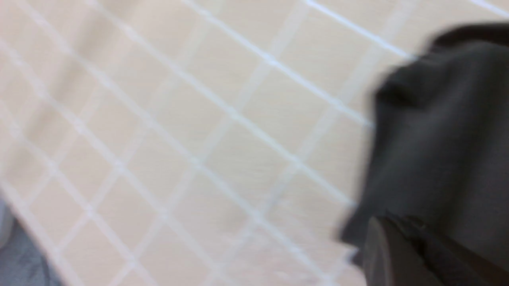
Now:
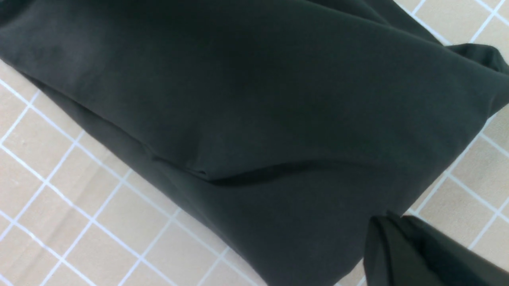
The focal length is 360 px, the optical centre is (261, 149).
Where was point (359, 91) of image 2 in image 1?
out of view
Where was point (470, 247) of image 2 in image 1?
out of view
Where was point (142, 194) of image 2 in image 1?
out of view
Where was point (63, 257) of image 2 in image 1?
out of view
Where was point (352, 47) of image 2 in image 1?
out of view
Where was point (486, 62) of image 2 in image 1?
out of view
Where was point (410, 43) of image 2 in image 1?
out of view
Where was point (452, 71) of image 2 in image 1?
out of view
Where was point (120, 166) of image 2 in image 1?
out of view
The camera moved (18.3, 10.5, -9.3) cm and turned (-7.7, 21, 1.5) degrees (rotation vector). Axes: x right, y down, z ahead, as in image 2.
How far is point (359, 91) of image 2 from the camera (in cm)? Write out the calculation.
Same point in image 1: out of view, so can't triangulate
Depth by eye ≈ 22.3 cm
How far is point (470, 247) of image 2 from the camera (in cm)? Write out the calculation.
Same point in image 1: out of view, so can't triangulate
Depth by eye ≈ 26.8 cm
